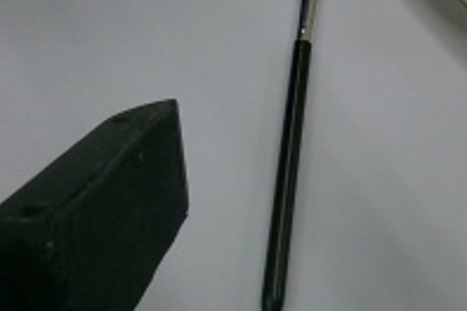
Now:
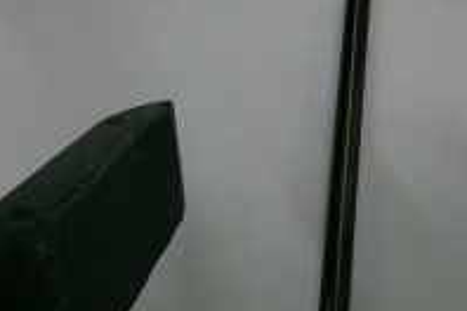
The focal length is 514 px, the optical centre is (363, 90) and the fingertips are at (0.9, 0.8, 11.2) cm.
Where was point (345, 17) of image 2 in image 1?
[291, 67]
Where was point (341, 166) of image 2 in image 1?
[284, 173]
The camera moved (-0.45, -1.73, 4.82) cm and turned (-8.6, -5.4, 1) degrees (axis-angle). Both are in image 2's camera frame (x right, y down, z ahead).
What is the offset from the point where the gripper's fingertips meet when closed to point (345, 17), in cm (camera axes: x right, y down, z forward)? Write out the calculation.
Same point in image 1: (291, 67)
Lens distortion: small
With the camera's turn undone = (291, 67) rotated by (8.6, 5.4, -1) degrees = (338, -10)
Parallax in y = -10 - 17 = -27 px
Pixels from centre = -10 - 90 = -100 px
Depth = (focal length * move down - pixels from centre * move ahead) / parallax = (514 * (-1.73) - (-100) * 4.82) / (-27) = (-889.22 - (-482)) / (-27) = -407.22 / (-27) = 15.1 cm
Right of the camera = (x - centre x) * depth / focal length = (345 - 363) * 15.1 / 514 = -0.5 cm
Down from the camera = (y - centre y) * depth / focal length = (17 - 90) * 15.1 / 514 = -2.1 cm
Offset = (right, down, depth) - fingertips = (-0.5, -2.1, 15.1) - (0.9, 0.8, 11.2) = (-1.4, -2.9, 3.9) cm
Is that point where the fingertips would close? no
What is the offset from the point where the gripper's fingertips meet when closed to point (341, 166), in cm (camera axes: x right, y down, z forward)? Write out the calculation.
Same point in image 1: (284, 173)
Lens distortion: small
With the camera's turn undone = (284, 173) rotated by (8.6, 5.4, -1) degrees = (335, 96)
Parallax in y = 96 - 166 = -70 px
Pixels from centre = 96 - 90 = 6 px
Depth = (focal length * move down - pixels from centre * move ahead) / parallax = (514 * (-1.73) - 6 * 4.82) / (-70) = (-889.22 - 28.92) / (-70) = -918.14 / (-70) = 13.1 cm
Right of the camera = (x - centre x) * depth / focal length = (341 - 363) * 13.1 / 514 = -0.6 cm
Down from the camera = (y - centre y) * depth / focal length = (166 - 90) * 13.1 / 514 = 1.9 cm
Offset = (right, down, depth) - fingertips = (-0.6, 1.9, 13.1) - (0.9, 0.8, 11.2) = (-1.5, 1.1, 1.9) cm
Is that point where the fingertips would close? maybe
